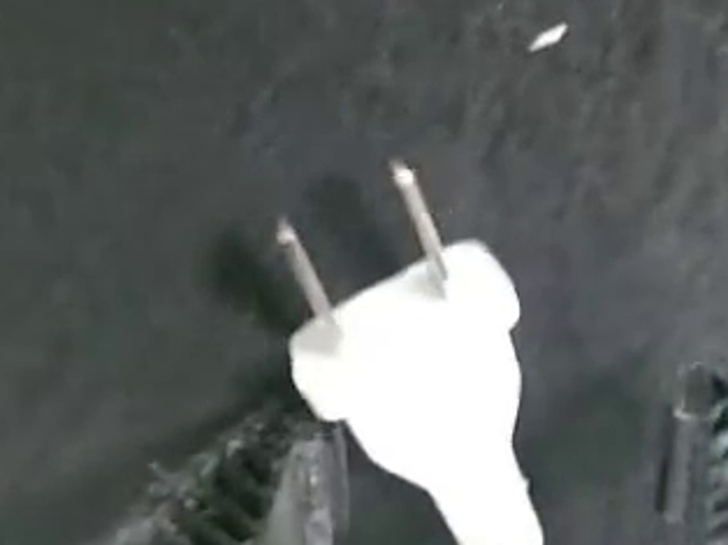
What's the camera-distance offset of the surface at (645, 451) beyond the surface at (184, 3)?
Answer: 1.0 inches.
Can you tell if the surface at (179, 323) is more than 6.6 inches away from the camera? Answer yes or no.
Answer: No.
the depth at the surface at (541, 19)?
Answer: 4.4 inches.
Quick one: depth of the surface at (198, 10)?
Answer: 4.2 inches.
